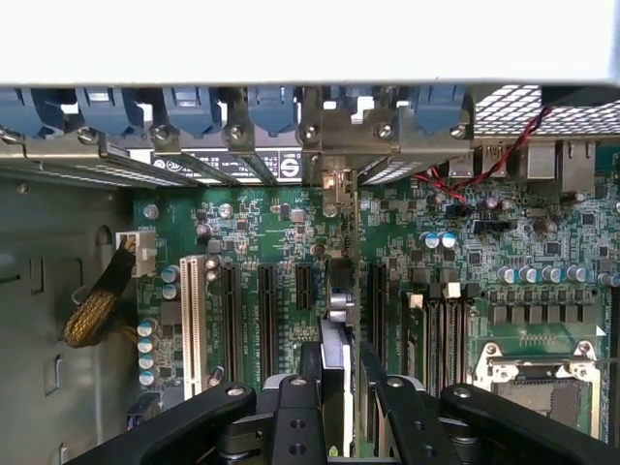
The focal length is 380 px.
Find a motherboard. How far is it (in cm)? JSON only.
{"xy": [485, 293], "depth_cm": 21.9}
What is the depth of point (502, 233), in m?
0.217
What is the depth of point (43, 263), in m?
0.151
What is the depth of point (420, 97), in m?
0.091
